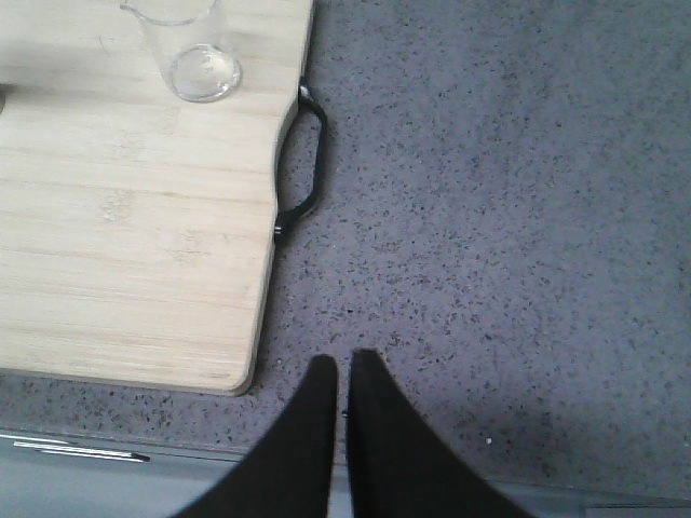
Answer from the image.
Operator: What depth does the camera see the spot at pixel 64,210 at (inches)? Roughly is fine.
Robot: 11 inches
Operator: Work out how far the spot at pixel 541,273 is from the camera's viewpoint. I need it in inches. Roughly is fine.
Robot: 12 inches
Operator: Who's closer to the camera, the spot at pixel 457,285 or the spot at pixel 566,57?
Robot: the spot at pixel 457,285
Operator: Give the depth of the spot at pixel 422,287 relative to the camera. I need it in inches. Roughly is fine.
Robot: 11 inches
